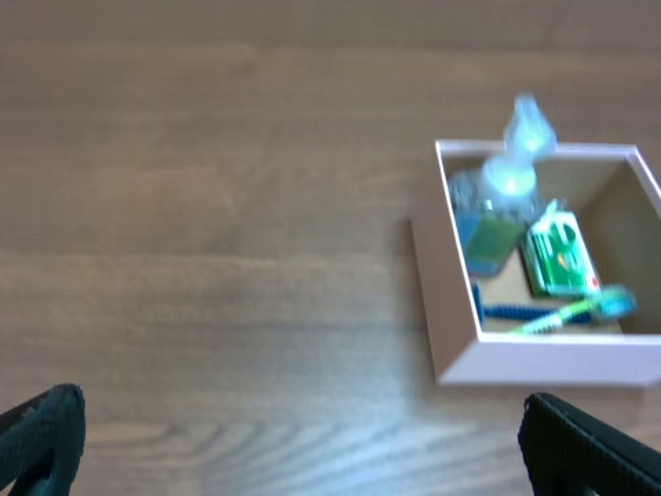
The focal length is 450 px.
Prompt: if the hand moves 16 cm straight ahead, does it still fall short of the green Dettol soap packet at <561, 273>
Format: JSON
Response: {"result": true}

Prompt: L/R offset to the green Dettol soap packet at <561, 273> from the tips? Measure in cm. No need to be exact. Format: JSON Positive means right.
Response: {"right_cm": 24}

